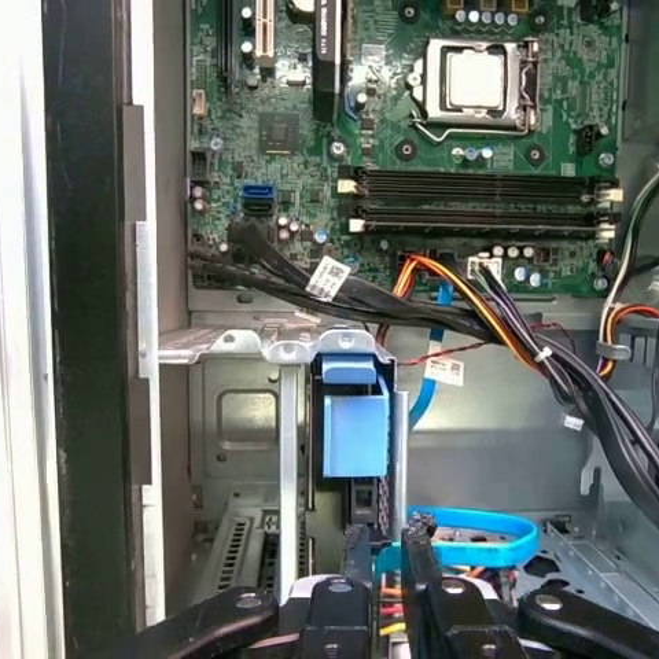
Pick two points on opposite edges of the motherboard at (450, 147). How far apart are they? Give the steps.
True size ≈ 24.3 cm
Endpoints: (190, 147), (615, 147)
Apparent size = 615 - 190 = 425 px
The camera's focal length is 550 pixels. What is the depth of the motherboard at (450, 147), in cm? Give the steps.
Distance = focal length · true size / apparent size = 550 · 24.3 / 425 = 31.4 cm
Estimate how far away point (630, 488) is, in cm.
22.5
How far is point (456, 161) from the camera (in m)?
0.307
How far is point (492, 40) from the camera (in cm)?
30.2
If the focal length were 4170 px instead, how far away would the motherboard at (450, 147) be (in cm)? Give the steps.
Distance = focal length · true size / apparent size = 4170 · 24.3 / 425 = 238.4 cm
